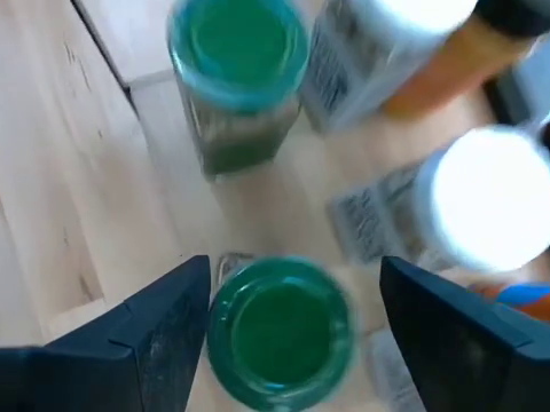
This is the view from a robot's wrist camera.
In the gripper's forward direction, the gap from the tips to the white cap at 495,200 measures 13 millimeters.
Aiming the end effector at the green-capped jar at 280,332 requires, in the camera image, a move down.
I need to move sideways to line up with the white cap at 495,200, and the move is 62 millimeters to the right.
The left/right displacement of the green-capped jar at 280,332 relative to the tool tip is 6 millimeters to the left.
